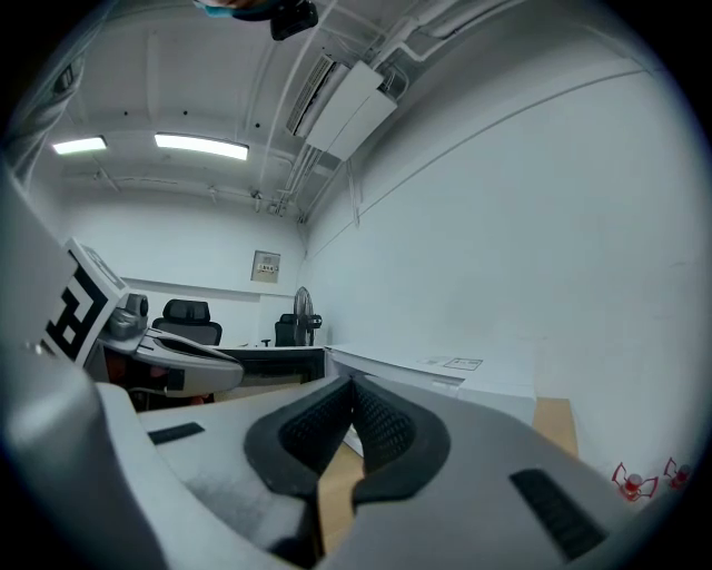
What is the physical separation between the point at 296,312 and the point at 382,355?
1757 millimetres

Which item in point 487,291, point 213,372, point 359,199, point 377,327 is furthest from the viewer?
point 359,199

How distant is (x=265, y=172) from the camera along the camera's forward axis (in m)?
2.13

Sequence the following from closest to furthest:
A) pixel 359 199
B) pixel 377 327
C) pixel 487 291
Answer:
pixel 487 291 → pixel 377 327 → pixel 359 199

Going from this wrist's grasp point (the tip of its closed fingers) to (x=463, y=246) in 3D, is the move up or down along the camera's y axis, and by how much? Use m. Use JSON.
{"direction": "up", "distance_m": 0.280}

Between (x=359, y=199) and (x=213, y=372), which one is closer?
(x=213, y=372)

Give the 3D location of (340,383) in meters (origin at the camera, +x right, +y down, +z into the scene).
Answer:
(-0.009, 0.056, 0.093)

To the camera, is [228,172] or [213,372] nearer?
[213,372]

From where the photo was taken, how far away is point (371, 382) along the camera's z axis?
0.307ft

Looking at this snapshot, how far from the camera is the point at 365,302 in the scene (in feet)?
4.67

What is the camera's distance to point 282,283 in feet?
9.28

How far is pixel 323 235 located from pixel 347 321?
141.1cm

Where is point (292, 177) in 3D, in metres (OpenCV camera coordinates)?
(-0.945, -1.656, 2.133)

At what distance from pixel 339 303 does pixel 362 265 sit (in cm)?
49.6

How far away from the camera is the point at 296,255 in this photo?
9.866ft

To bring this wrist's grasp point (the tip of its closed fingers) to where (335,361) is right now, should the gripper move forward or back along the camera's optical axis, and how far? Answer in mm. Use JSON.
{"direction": "forward", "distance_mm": 298}

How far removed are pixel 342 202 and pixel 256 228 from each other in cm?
172.3

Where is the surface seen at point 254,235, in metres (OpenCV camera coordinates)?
(-1.795, -0.957, 2.635)

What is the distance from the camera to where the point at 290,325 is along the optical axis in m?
2.54

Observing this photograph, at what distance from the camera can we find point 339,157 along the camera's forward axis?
162.9 cm

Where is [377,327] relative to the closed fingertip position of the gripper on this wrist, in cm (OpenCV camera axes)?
(17.2, 24.0, 116.1)

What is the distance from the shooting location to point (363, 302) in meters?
1.46

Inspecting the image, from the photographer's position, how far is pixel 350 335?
154.7 centimetres

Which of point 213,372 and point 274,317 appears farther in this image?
point 274,317

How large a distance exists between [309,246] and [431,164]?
2.29 m

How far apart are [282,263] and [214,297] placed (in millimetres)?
1286

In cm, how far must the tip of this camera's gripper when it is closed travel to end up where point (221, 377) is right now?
11.0
